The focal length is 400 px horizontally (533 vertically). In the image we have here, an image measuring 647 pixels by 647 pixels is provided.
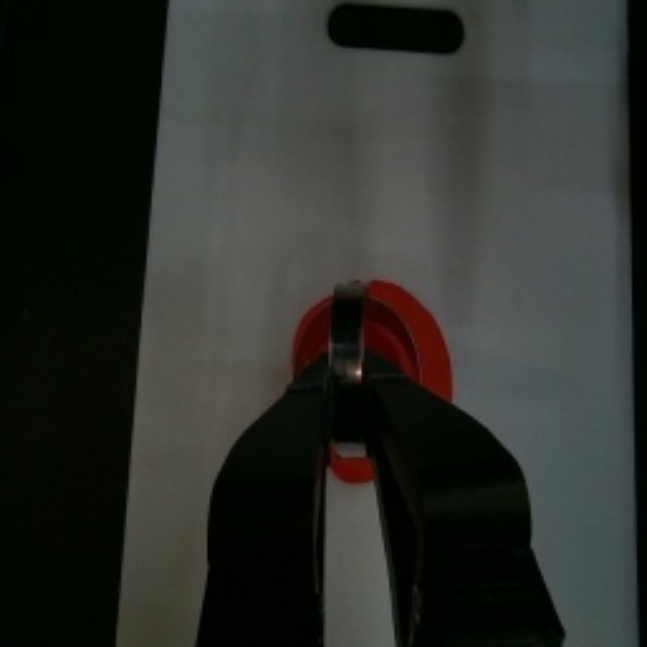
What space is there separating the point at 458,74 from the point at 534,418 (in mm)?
162

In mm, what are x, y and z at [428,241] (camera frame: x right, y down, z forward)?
(64, -37, 234)

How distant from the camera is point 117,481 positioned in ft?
0.729

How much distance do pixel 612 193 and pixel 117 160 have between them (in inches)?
11.85

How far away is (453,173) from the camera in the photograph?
0.238 m

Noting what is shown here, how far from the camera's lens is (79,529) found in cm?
21.9

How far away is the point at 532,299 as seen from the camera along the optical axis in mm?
229

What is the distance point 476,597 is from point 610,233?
0.234 meters

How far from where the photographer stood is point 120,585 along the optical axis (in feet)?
0.711

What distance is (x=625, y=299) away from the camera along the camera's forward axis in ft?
0.750

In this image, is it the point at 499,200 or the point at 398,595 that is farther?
the point at 499,200

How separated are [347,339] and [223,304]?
0.148 meters

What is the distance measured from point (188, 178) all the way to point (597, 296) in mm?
249

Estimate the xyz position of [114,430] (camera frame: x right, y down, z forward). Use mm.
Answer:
(-118, 46, 225)

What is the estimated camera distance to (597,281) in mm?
230

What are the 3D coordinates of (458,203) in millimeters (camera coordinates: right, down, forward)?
(82, -54, 236)

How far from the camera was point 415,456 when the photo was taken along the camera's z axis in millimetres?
79

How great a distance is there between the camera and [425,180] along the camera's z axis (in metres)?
0.238

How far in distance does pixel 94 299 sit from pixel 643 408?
320 mm

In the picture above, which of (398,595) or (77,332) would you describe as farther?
(77,332)
